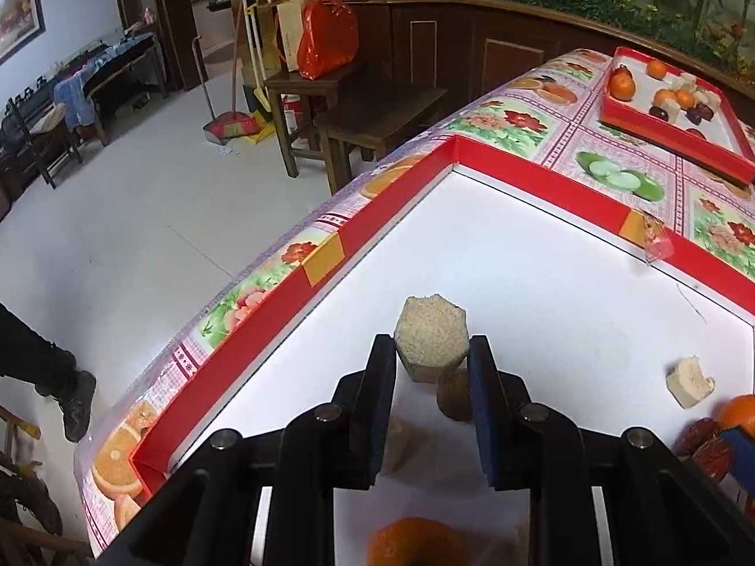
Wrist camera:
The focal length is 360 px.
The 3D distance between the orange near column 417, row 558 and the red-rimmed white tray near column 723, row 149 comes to 416 millimeters.
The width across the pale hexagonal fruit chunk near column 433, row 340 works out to 25 millimeters.
